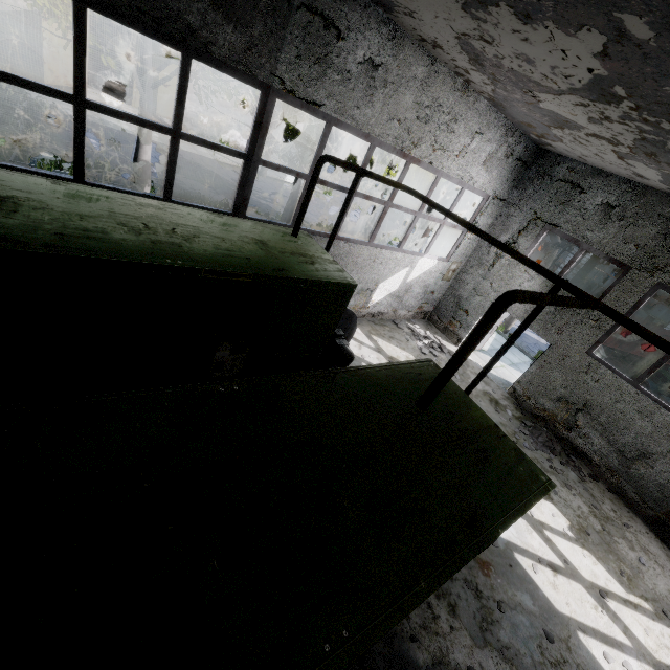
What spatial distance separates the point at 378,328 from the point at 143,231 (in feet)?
27.7

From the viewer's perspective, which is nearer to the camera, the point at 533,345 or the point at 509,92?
the point at 509,92

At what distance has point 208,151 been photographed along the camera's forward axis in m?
22.8

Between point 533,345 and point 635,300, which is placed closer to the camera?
point 635,300

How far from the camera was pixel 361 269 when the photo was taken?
10141mm

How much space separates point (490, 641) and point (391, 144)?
9.53 metres

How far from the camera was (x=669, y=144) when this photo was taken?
5.53 metres

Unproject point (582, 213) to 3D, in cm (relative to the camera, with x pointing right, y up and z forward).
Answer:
(731, 360, 989)

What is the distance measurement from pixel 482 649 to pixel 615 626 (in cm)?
323

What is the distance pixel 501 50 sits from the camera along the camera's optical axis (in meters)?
5.18

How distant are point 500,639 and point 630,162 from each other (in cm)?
978

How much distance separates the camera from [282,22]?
541cm

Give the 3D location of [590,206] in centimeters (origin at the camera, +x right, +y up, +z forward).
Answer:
(744, 373, 973)

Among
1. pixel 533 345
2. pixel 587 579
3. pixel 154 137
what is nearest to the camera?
pixel 587 579

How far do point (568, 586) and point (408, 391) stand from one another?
5948 mm

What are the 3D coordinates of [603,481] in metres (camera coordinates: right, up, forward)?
(7.74, -4.21, 9.66)

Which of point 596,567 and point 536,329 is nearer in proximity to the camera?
point 596,567

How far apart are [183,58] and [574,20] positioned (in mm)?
5175

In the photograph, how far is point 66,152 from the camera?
43.2 ft

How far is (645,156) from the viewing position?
666 cm

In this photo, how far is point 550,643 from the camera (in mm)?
5328

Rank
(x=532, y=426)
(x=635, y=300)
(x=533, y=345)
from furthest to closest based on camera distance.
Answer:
(x=533, y=345), (x=532, y=426), (x=635, y=300)

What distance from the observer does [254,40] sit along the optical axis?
538 centimetres
